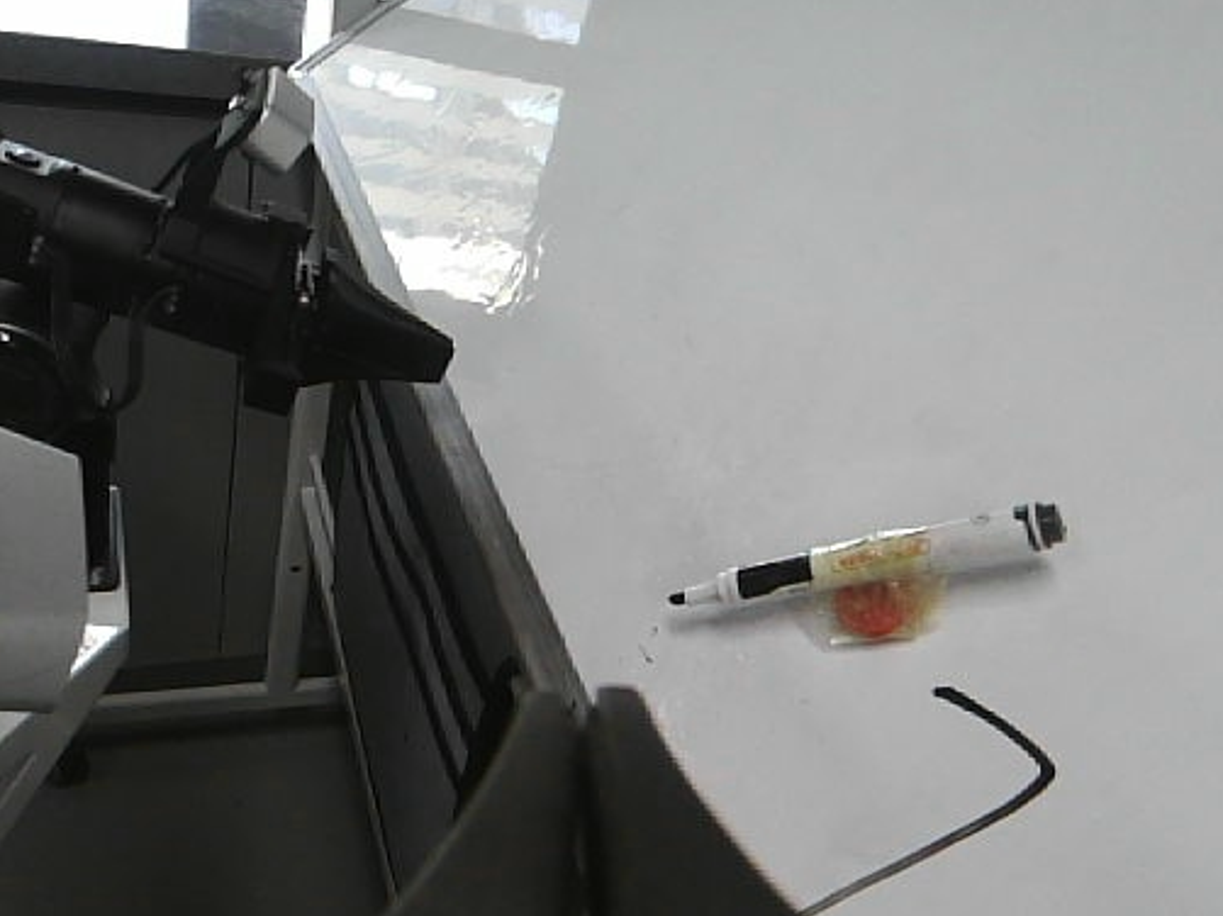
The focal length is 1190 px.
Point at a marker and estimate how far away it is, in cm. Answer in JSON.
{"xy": [987, 539], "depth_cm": 39.6}
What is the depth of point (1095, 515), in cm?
39.3
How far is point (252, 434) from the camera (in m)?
1.232
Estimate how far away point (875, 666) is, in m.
0.400
